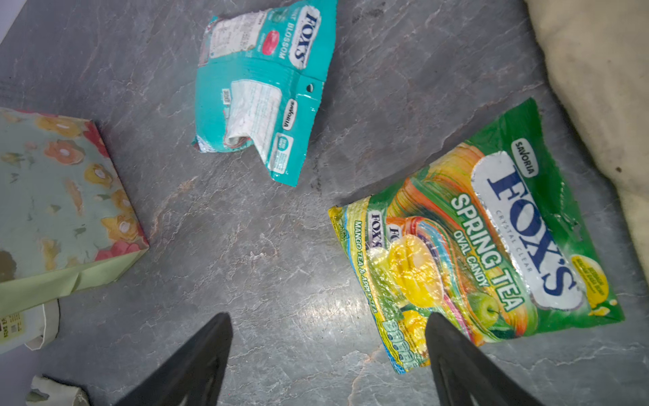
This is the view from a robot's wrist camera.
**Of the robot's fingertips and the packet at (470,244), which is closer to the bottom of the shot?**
The robot's fingertips are nearer the bottom of the shot than the packet at (470,244).

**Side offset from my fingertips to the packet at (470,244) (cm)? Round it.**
Roughly 9 cm right.

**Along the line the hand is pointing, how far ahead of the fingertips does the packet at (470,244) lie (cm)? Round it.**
5 cm in the pointing direction.

